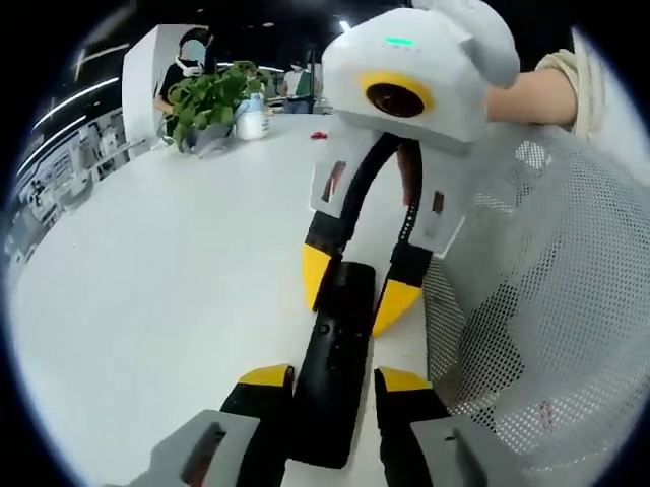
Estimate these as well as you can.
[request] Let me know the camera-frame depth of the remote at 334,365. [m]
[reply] roughly 0.112 metres
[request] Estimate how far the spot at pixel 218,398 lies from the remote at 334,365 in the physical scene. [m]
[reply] roughly 0.079 metres
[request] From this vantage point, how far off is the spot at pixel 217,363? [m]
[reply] roughly 0.117 metres
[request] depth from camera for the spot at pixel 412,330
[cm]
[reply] roughly 15.3 centimetres
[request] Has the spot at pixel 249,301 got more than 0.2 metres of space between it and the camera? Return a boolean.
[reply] false
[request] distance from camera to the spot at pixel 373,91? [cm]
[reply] roughly 6.2 centimetres
